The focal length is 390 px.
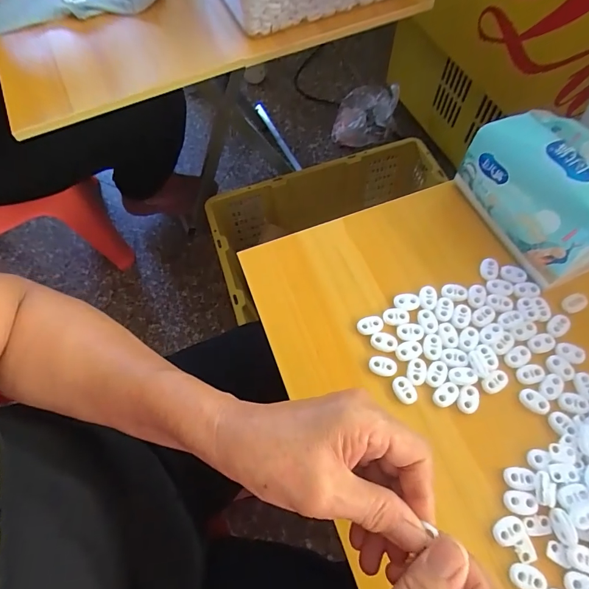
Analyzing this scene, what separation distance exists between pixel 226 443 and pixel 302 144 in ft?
3.468

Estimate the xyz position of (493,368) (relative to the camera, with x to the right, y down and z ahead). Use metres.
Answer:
(0.163, 0.060, 0.316)

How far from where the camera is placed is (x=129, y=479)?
1.068 feet

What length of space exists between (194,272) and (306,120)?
23.56 inches

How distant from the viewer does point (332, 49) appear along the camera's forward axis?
115.5 centimetres

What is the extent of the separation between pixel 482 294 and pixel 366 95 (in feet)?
3.040

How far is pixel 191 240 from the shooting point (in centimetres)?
99.8

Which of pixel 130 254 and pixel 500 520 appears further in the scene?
pixel 130 254

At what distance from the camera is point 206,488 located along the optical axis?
0.567m

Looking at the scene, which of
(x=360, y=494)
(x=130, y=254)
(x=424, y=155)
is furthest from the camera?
(x=130, y=254)

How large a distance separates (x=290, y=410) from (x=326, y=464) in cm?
3.7

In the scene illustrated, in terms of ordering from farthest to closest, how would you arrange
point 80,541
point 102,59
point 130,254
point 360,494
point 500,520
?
point 130,254 → point 102,59 → point 500,520 → point 80,541 → point 360,494

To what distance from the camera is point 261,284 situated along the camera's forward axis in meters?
0.370

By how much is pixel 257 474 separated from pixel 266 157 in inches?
39.70

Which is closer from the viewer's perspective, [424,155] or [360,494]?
[360,494]

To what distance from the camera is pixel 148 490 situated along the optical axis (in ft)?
1.105

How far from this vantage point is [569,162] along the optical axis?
0.988 feet

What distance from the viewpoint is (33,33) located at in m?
0.548

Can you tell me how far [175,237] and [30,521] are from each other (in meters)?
0.859

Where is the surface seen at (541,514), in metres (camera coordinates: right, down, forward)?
(0.175, 0.156, 0.275)

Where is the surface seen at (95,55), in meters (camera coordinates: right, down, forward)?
(-0.264, -0.318, 0.512)

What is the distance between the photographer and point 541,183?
0.311 metres

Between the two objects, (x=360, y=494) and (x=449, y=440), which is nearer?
(x=360, y=494)
